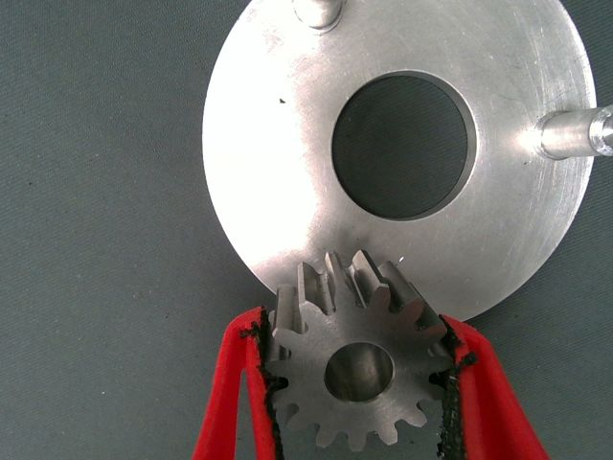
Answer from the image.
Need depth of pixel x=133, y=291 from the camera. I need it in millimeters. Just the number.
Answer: 136
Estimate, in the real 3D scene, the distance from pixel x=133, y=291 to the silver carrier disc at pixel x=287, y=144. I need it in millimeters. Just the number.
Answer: 78
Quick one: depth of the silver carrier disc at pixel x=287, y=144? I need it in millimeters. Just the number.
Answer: 123
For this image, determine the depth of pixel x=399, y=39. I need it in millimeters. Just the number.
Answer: 117
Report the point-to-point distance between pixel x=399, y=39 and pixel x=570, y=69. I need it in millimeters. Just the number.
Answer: 57
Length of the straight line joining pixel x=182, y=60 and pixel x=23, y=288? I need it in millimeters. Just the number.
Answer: 100
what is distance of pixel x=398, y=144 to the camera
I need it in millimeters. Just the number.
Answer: 131
